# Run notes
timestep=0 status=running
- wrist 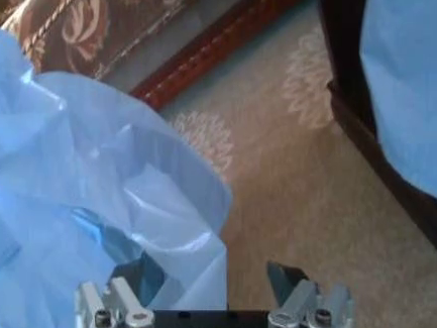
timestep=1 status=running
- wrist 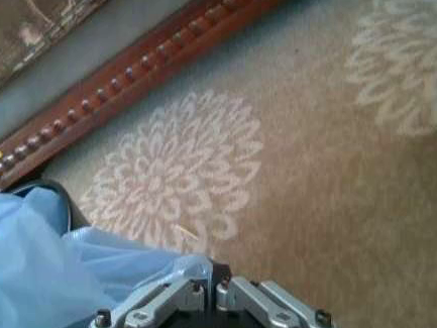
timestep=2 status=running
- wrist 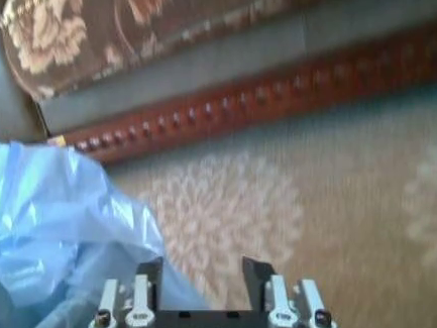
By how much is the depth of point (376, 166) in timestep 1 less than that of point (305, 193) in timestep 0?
24.2 centimetres.

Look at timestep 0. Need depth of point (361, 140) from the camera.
Approximately 65.7 centimetres.

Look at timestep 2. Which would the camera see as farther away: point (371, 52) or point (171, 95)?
Point (171, 95).

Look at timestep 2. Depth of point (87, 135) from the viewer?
Approximately 81.6 centimetres.

